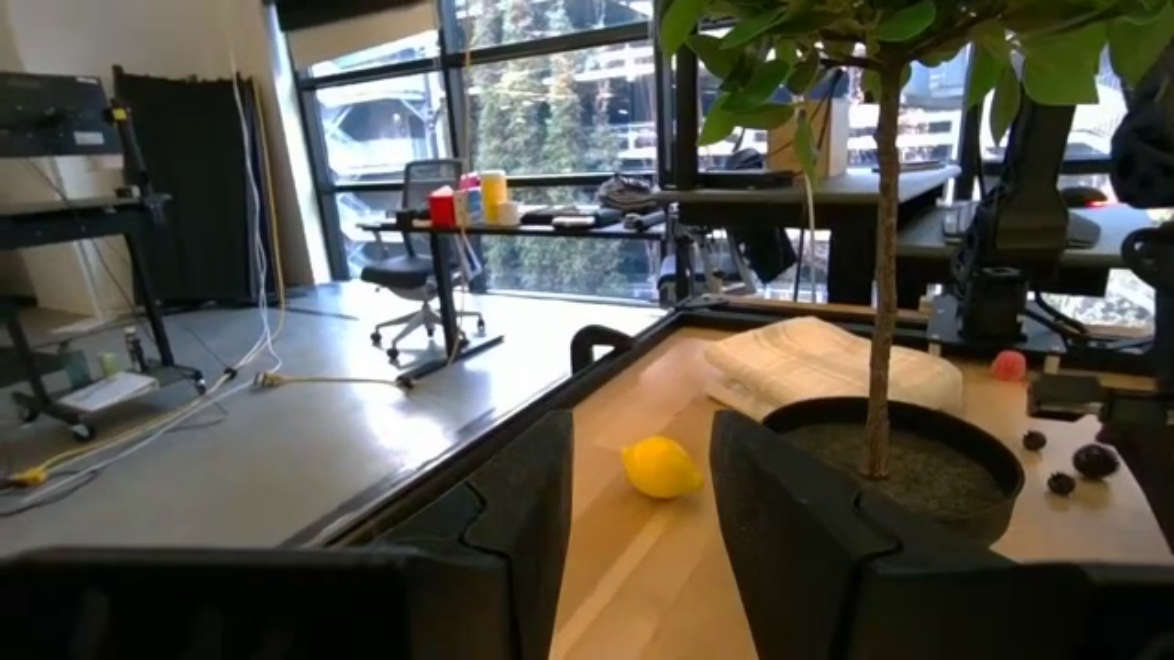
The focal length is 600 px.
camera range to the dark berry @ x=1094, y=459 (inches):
16.7
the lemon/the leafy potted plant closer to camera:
leafy potted plant
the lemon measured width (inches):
1.8
